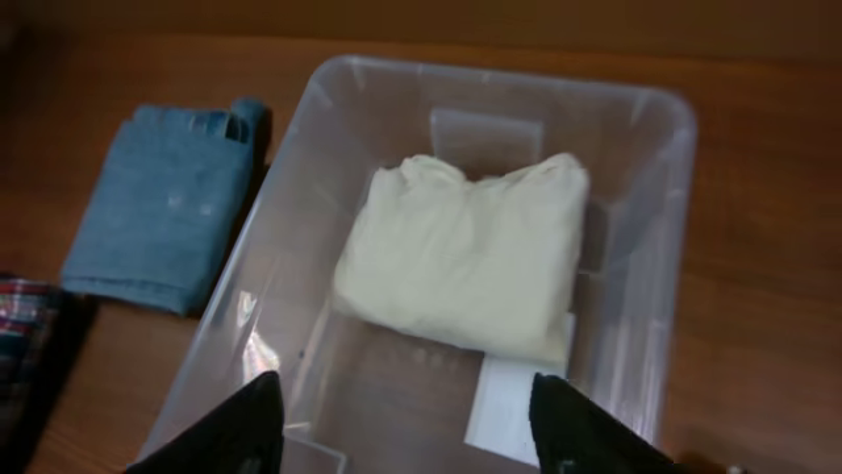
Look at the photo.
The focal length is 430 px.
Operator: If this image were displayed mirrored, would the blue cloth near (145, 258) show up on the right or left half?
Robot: Right
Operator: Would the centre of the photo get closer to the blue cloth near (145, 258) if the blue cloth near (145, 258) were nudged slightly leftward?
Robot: No
